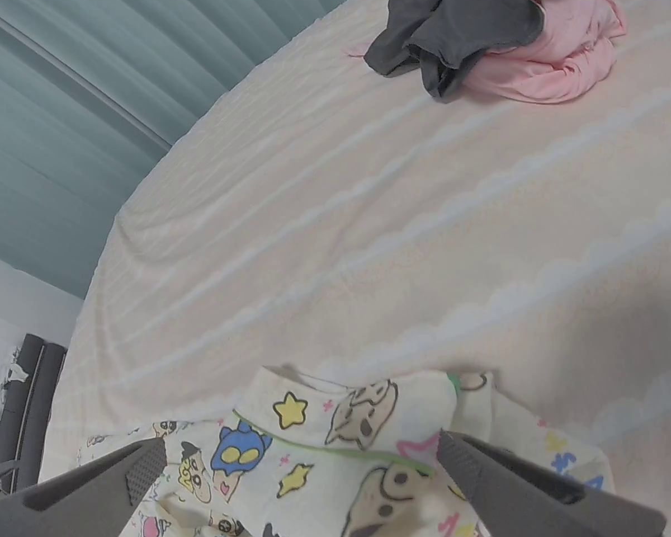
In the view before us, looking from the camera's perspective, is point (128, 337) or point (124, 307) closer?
point (128, 337)

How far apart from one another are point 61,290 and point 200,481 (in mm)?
2625

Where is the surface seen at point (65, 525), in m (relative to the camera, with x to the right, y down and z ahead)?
(-0.053, 0.051, 0.028)

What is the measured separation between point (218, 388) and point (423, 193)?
0.235 metres

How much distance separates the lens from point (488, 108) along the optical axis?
22.7cm

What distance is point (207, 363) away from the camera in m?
0.256

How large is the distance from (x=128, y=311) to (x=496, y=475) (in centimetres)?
58.8

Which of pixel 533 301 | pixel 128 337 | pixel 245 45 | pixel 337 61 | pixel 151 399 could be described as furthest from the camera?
pixel 245 45

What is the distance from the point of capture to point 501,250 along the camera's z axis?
16.5 cm

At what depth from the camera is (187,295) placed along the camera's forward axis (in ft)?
1.134

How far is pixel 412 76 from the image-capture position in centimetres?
31.3

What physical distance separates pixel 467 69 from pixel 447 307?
203mm

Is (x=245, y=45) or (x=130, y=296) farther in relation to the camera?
(x=245, y=45)

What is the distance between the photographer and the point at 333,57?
49.6cm

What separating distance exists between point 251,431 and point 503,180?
0.237 metres

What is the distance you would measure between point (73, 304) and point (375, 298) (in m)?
2.661

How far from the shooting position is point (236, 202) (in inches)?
15.50

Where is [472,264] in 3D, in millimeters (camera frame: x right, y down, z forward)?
(84, -3, 172)

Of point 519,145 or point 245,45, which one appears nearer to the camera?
point 519,145

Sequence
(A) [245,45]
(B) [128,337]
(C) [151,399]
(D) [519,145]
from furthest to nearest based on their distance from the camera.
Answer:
(A) [245,45], (B) [128,337], (C) [151,399], (D) [519,145]

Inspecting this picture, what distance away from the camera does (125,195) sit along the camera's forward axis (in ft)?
4.623

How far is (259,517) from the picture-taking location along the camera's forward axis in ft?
0.365

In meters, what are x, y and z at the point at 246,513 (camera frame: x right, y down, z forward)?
(-0.044, 0.130, 0.117)
